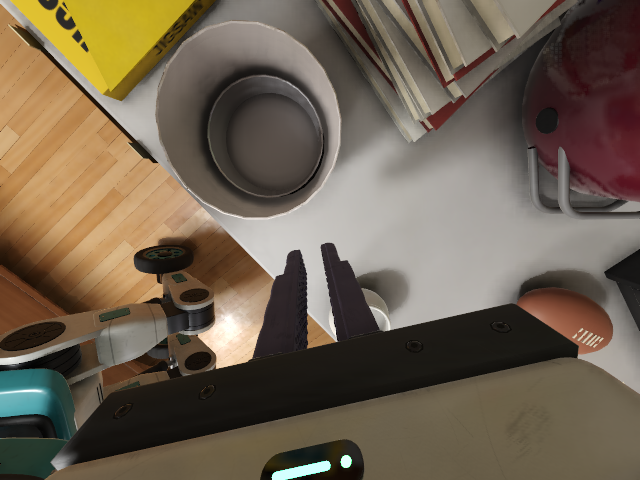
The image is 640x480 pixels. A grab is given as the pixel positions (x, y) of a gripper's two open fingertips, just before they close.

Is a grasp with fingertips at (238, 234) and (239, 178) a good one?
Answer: Yes

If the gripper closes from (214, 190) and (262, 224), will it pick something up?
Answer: No

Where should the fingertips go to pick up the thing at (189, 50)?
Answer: [[260, 78], [264, 7]]

